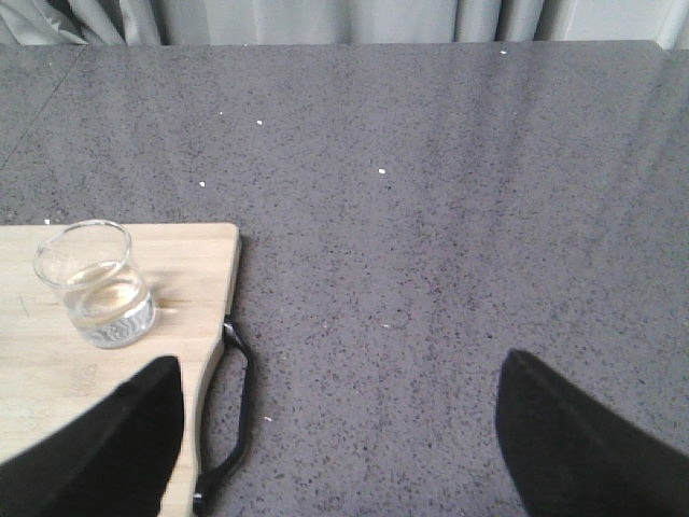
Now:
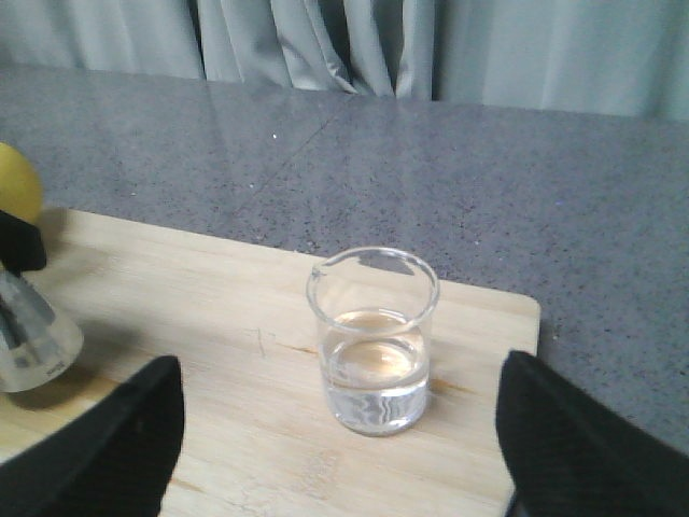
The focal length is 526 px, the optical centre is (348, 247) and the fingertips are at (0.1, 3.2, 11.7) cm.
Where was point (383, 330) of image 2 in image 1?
[103, 277]
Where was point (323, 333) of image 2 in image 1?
[61, 295]
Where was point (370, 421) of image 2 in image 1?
[116, 338]
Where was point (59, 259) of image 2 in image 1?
out of view
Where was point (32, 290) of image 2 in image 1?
out of view
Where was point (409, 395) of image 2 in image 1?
[138, 314]
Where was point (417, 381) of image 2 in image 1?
[139, 303]
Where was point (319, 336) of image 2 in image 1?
[59, 298]
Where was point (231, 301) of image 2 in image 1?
out of view
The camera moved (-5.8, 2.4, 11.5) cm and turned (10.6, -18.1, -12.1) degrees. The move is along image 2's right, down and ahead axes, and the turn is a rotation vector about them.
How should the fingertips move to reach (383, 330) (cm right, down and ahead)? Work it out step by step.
Same point in image 1: (103, 277)
Lens distortion: small
Corrected for the turn = (103, 277) rotated by (-10.6, 18.1, 12.1) degrees = (271, 337)
Disparity in x = 271 - 383 = -112 px
Pixels from centre = 271 - 348 = -77 px
Depth = (focal length × move right - pixels from centre × move ahead) / disparity = (526 × (-5.8) - (-77) × 11.5) / (-112) = (-3050.8 - (-885.5)) / (-112) = -2165.3 / (-112) = 19.3 cm
Right of the camera = (x - centre x) × depth / focal length = (383 - 348) × 19.3 / 526 = 1.3 cm
Down from the camera = (y - centre y) × depth / focal length = (330 - 247) × 19.3 / 526 = 3.0 cm
Offset = (right, down, depth) - fingertips = (1.3, 3.0, 19.3) - (0.1, 3.2, 11.7) = (1.2, -0.2, 7.6) cm
Between the fingers? no
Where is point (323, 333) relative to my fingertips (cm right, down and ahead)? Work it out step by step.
Same point in image 1: (61, 295)
Lens distortion: small
Corrected for the turn = (61, 295) rotated by (-10.6, 18.1, 12.1) degrees = (233, 345)
Disparity in x = 233 - 323 = -90 px
Pixels from centre = 233 - 348 = -115 px
Depth = (focal length × move right - pixels from centre × move ahead) / disparity = (526 × (-5.8) - (-115) × 11.5) / (-90) = (-3050.8 - (-1322.5)) / (-90) = -1728.3 / (-90) = 19.2 cm
Right of the camera = (x - centre x) × depth / focal length = (323 - 348) × 19.2 / 526 = -0.9 cm
Down from the camera = (y - centre y) × depth / focal length = (333 - 247) × 19.2 / 526 = 3.1 cm
Offset = (right, down, depth) - fingertips = (-0.9, 3.1, 19.2) - (0.1, 3.2, 11.7) = (-1.0, -0.1, 7.5) cm
Between the fingers? no
